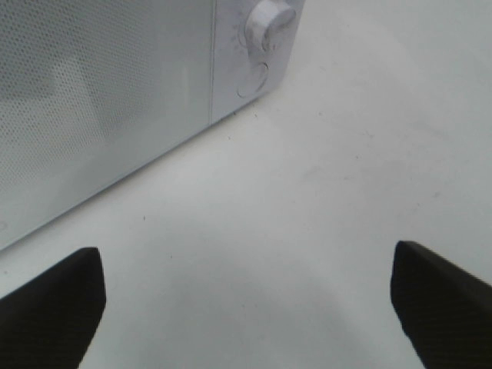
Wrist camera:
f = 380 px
The lateral shift required before the jaws line up with the round button at [251, 80] is 1.0 centimetres to the right.
The distance from the camera to the round button at [251, 80] is 33.9 centimetres.
